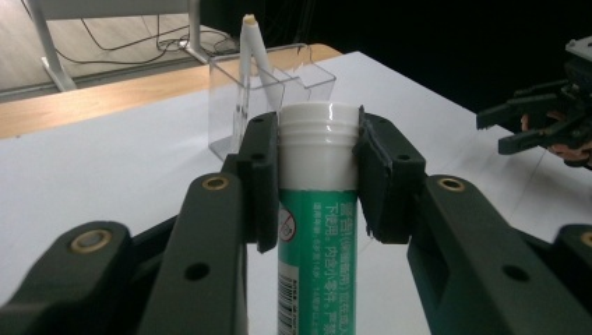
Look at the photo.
**Is the green-and-white capped tube at (317, 231) or point (528, 78) the nearer one?
Options: point (528, 78) | the green-and-white capped tube at (317, 231)**
the green-and-white capped tube at (317, 231)

**What's the camera depth reading for point (563, 180)?
Options: 44 centimetres | 73 centimetres | 26 centimetres | 122 centimetres**
44 centimetres

**Distance of point (238, 59) relative to the green-and-white capped tube at (317, 231)?
Options: 24 centimetres | 12 centimetres**
24 centimetres

**Tell me by how much point (271, 66) is farther from the camera than point (327, 310).
Options: 14 centimetres | 22 centimetres**
22 centimetres

**At what distance from the camera does point (538, 208) appear?
Options: 82 centimetres | 38 centimetres**
38 centimetres

